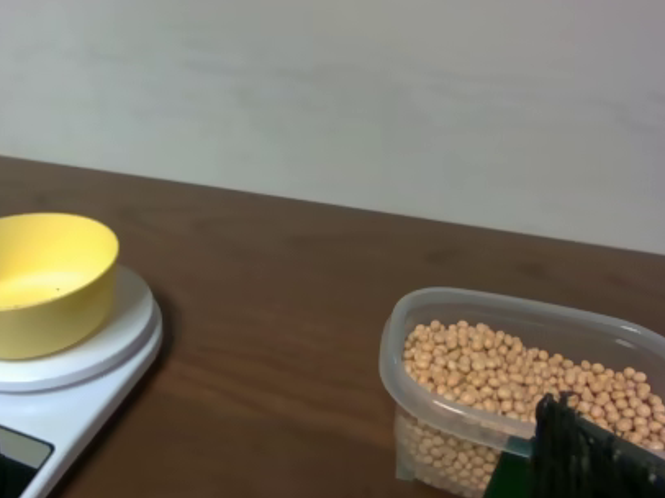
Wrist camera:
In the camera image, which side of the pale yellow bowl located at (15, 279) is the gripper on: left or right?
Answer: right
To get the white scale located at (48, 398) to the pale yellow bowl located at (15, 279), which way does it have to go in the frame: down or up?
Answer: up
Looking at the picture, is the white scale located at (48, 398) to the right or to the left of the fingertips?
Answer: left
Would the fingertips go beyond being level with the pale yellow bowl located at (15, 279) if the gripper moved 14 cm the way it points? (yes/no)
Answer: no
